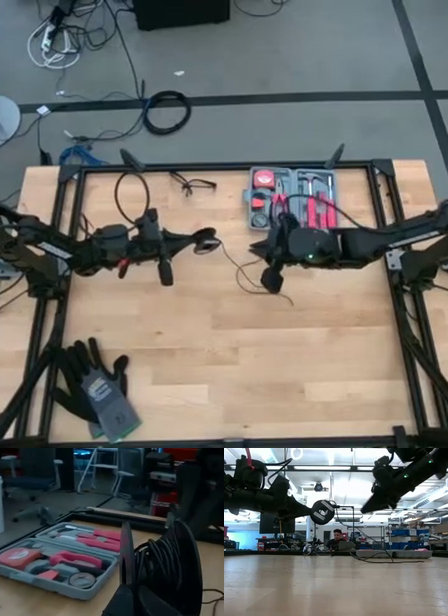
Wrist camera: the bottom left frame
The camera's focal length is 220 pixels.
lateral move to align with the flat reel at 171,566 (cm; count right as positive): 2.3
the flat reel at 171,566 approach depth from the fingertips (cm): 2.0
